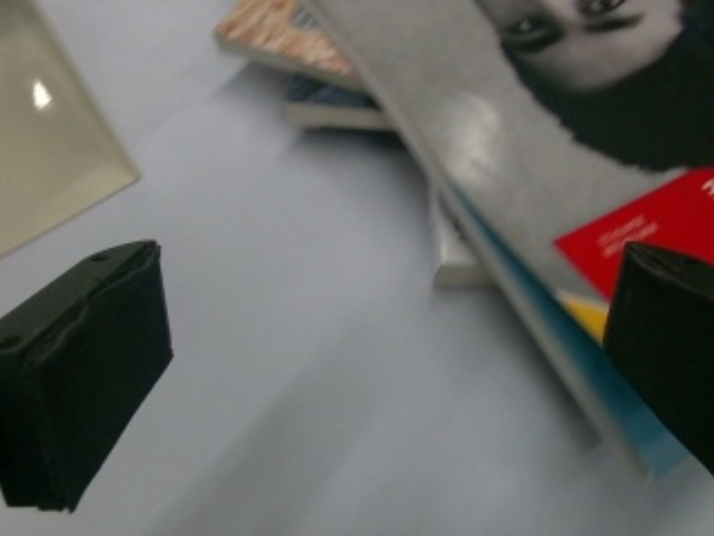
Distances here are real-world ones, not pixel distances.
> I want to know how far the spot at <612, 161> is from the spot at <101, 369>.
15.8 cm
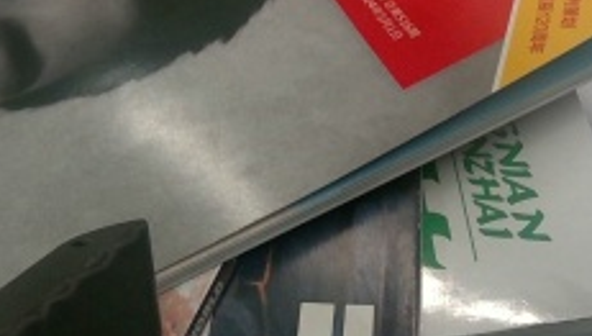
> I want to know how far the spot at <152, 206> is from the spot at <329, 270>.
3.7 cm
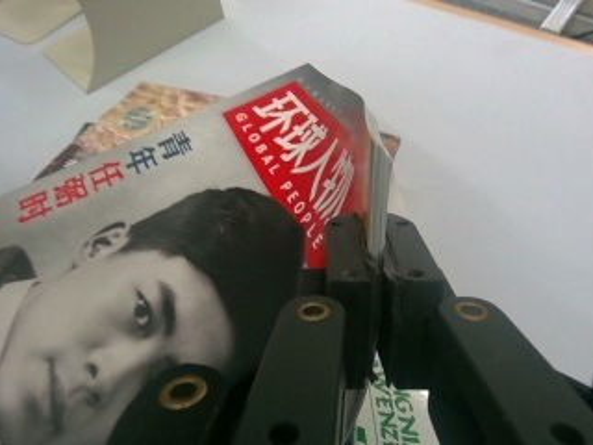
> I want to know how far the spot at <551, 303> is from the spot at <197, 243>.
18.2 cm
